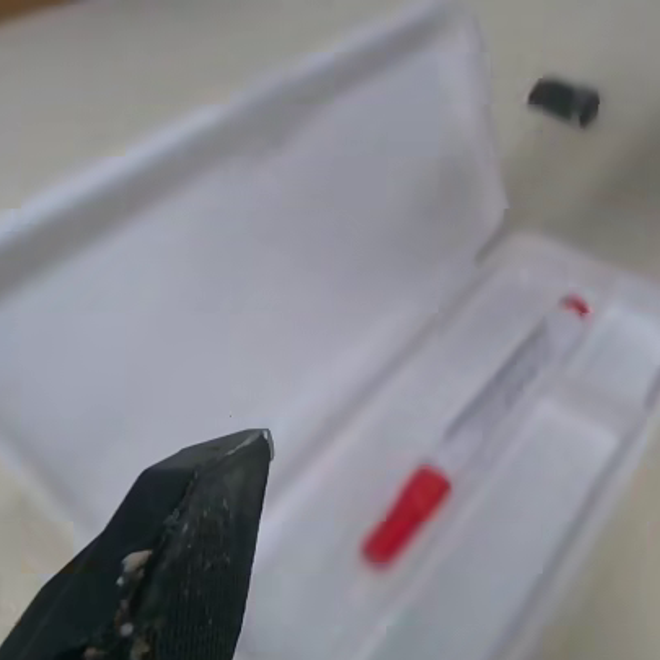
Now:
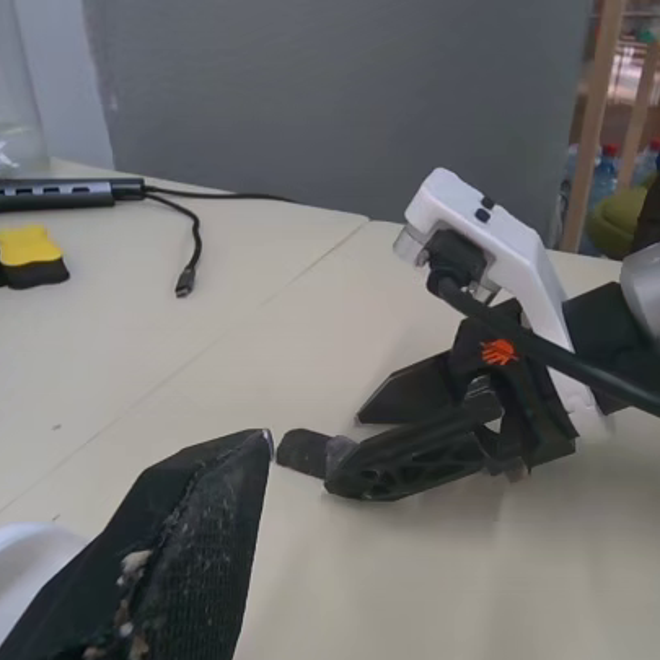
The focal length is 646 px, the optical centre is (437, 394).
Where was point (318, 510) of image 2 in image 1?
[555, 130]
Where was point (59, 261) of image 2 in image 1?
out of view
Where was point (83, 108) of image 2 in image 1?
out of view
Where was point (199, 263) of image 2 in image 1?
out of view
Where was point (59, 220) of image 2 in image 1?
out of view
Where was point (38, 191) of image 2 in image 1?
out of view
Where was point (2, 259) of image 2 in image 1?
out of view
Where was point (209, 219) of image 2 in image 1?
out of view
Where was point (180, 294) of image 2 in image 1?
out of view
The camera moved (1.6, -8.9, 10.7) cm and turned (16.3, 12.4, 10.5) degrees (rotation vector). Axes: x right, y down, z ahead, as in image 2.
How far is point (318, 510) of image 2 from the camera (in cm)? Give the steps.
Same point in image 1: (555, 130)
Lens distortion: small
Without the rotation = (555, 130) rotated by (-16.3, -12.4, -10.5) degrees = (381, 325)
Shift in y = 325 - 510 = -185 px
Pixels from centre = 325 - 394 = -69 px
Depth = (focal length × move down - pixels from centre × move ahead) / shift = (646 × (-8.9) - (-69) × 10.7) / (-185) = (-5749.4 - (-738.3)) / (-185) = -5011.1 / (-185) = 27.1 cm
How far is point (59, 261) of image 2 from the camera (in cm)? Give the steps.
Same point in image 1: out of view, so can't triangulate
Depth by eye ≈ 42.0 cm
